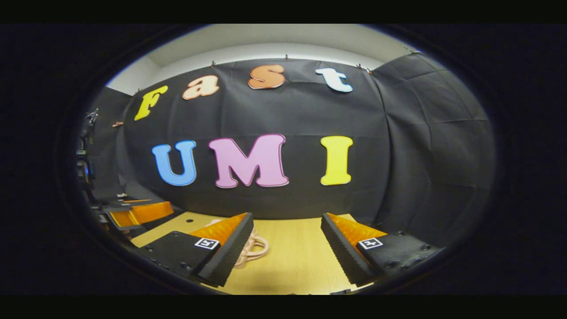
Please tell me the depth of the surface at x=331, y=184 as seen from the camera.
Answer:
718 mm
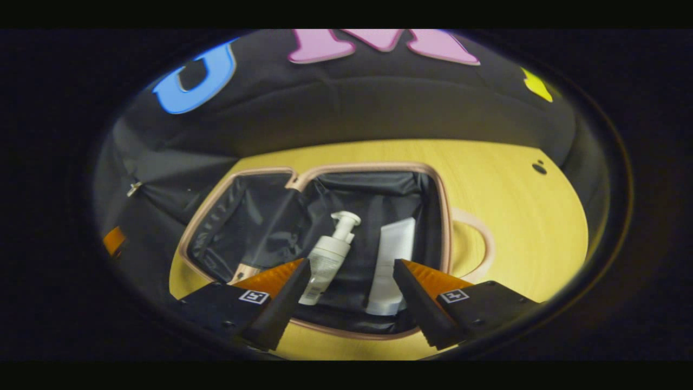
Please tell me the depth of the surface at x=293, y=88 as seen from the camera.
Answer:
304 mm
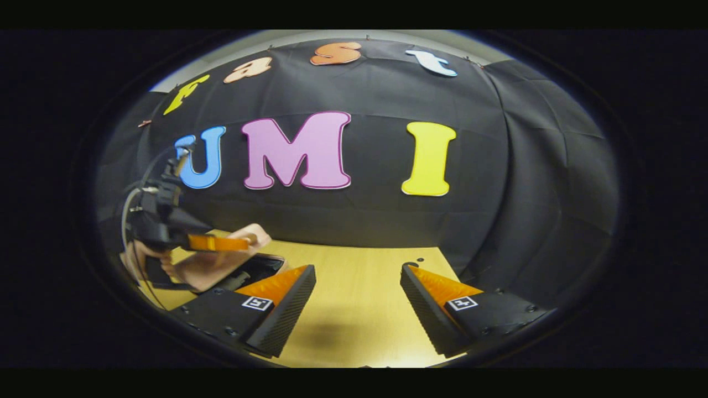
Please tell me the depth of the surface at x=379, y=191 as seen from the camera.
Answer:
575 mm
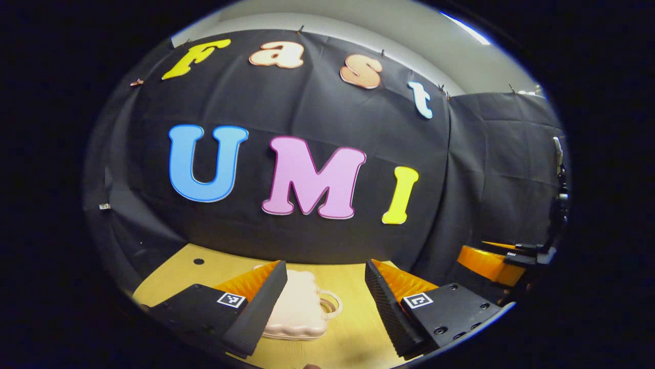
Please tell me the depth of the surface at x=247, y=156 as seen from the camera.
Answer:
510 mm
